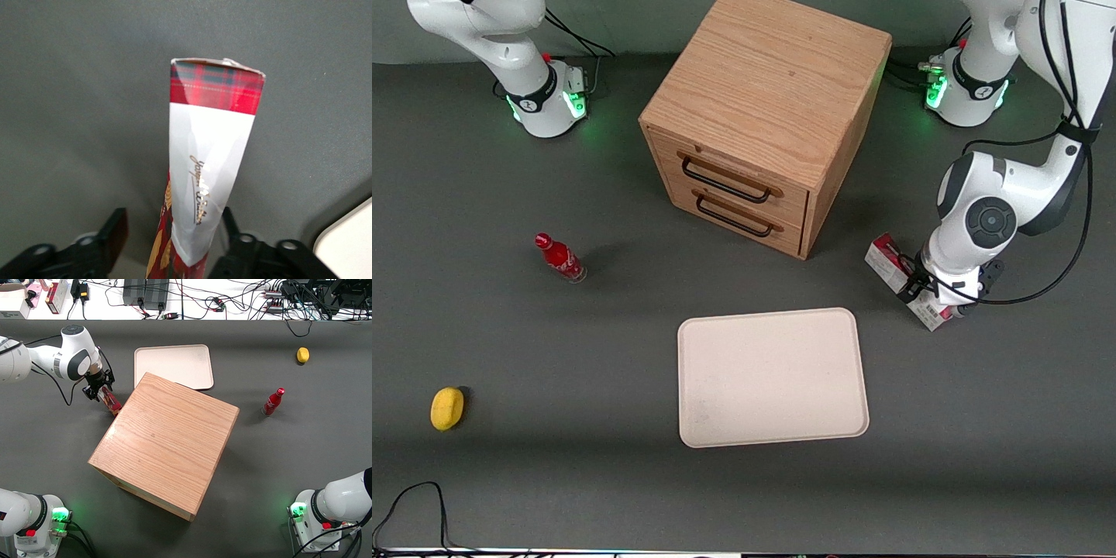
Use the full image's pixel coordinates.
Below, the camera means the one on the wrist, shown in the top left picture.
**distance from camera to the tray near (x=348, y=238)? In millimeters, please.**
The camera is 212 millimetres from the tray near (x=348, y=238).

**Estimate the true distance between the tray near (x=348, y=238) and the red cookie box near (x=209, y=156). In millimeters, please.**
207 millimetres

**Let me check the distance from pixel (x=35, y=49) to pixel (x=296, y=191). In millimeters, please.**
Approximately 265 millimetres.

**Which is farther from the spot the photo was taken from, pixel (x=19, y=56) or the red cookie box near (x=209, y=156)?**
Pixel (x=19, y=56), it's more distant.

**How far off is pixel (x=94, y=226) from pixel (x=136, y=120)? In millimeters, please.**
About 122 millimetres apart.

